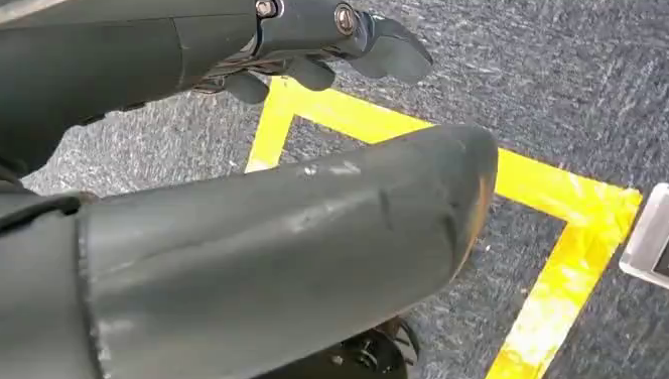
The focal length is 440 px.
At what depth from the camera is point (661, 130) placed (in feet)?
1.839

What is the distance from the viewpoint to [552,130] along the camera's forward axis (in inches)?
23.90

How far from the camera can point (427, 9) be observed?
658 millimetres

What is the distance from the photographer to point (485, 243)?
2.144ft

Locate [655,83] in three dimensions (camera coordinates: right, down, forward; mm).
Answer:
(399, -133, 558)

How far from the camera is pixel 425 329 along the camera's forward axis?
2.293 ft

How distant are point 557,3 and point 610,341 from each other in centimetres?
45.6

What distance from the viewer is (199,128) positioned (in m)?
0.822

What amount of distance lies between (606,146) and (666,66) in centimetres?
11.6

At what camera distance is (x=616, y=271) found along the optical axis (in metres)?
0.594

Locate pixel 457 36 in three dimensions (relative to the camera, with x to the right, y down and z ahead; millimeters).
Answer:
(180, -224, 644)

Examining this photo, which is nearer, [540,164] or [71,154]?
[540,164]

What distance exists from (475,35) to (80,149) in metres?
0.834

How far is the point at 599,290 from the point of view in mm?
603

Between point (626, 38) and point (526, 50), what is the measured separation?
11.5 cm

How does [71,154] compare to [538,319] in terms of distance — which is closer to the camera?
[538,319]

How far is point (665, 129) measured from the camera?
559 millimetres

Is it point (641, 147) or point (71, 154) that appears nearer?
point (641, 147)

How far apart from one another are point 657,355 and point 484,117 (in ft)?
1.237

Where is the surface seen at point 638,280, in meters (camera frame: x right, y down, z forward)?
(0.391, 0.117, 0.585)

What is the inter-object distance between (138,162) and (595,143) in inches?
31.52
